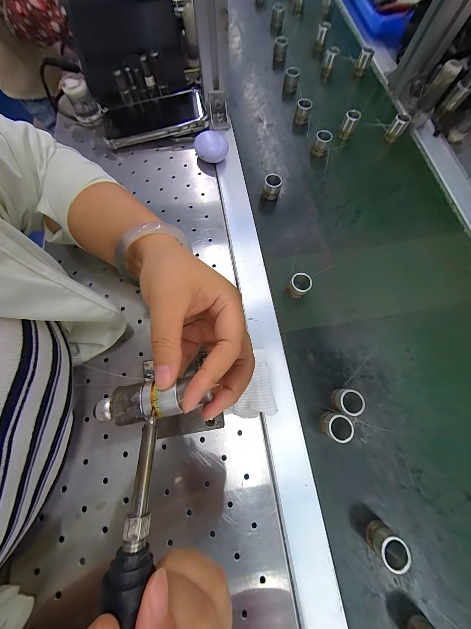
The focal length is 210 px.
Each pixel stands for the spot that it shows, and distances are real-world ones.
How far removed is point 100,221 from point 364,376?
320 millimetres

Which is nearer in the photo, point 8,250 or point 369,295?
point 8,250

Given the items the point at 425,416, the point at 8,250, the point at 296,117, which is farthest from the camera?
the point at 296,117

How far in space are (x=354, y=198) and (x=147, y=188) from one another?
12.46 inches

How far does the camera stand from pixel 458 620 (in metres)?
0.184

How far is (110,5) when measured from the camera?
245 mm

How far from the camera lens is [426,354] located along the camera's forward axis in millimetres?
253

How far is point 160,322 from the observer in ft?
0.464

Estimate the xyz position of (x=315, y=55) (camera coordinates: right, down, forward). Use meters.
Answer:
(0.153, -0.497, 0.401)

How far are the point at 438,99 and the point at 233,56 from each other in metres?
0.352

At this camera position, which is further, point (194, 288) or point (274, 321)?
point (274, 321)

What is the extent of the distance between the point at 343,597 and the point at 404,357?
237 mm

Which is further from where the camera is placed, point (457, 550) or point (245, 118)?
point (245, 118)

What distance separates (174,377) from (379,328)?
25.6cm

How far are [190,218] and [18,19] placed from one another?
532 mm

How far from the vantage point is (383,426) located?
0.750ft

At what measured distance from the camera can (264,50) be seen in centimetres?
38.9

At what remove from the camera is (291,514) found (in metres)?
0.198

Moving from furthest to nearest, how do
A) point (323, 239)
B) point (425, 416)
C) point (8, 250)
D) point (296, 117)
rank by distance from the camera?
point (296, 117) → point (323, 239) → point (425, 416) → point (8, 250)

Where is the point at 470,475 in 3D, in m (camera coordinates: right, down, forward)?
(0.244, 0.166, 0.216)

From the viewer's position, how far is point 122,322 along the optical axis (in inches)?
9.07

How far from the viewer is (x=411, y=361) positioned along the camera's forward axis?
0.819 ft

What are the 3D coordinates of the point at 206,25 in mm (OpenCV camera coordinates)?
(-38, -372, 269)
